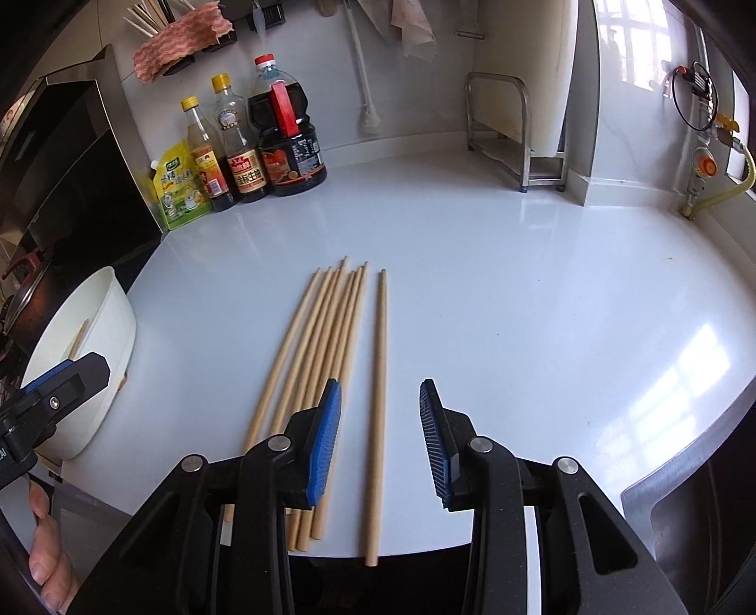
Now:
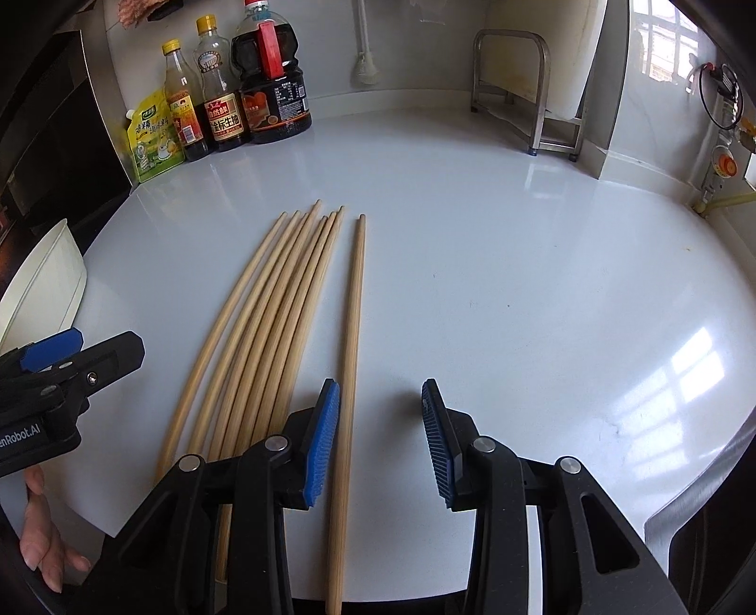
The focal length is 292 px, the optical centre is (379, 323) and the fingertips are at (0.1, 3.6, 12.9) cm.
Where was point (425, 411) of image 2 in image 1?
[423, 411]
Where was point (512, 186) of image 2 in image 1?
[507, 224]
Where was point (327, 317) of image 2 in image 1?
[363, 357]
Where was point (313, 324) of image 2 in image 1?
[352, 366]
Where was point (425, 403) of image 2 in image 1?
[423, 404]
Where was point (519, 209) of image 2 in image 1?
[514, 244]
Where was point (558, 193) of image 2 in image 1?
[549, 222]
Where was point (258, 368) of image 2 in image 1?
[314, 400]
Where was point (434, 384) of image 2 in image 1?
[432, 385]
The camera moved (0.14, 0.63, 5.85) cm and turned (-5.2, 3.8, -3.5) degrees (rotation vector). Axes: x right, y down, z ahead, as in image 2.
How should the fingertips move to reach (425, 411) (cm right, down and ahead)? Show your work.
In image 1: (423, 411)
Lens distortion: too large to triangulate
Estimated depth ≈ 11.2 cm
Right of the camera = (x - centre x) · depth / focal length = (425 - 379) · 11.2 / 292 = 1.8 cm
Down from the camera = (y - centre y) · depth / focal length = (411 - 323) · 11.2 / 292 = 3.4 cm
Offset = (right, down, depth) - fingertips = (1.8, 3.4, 11.2) - (0.1, 3.6, 12.9) = (1.7, -0.2, -1.7) cm
Between the fingers? yes
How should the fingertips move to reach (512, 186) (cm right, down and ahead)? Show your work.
In image 1: (507, 224)
Lens distortion: too large to triangulate
Estimated depth ≈ 23.4 cm
Right of the camera ≈ 12.7 cm
Down from the camera ≈ -13.0 cm
Offset = (right, down, depth) - fingertips = (12.7, -13.0, 23.4) - (0.1, 3.6, 12.9) = (12.6, -16.6, 10.5) cm
Between the fingers? no
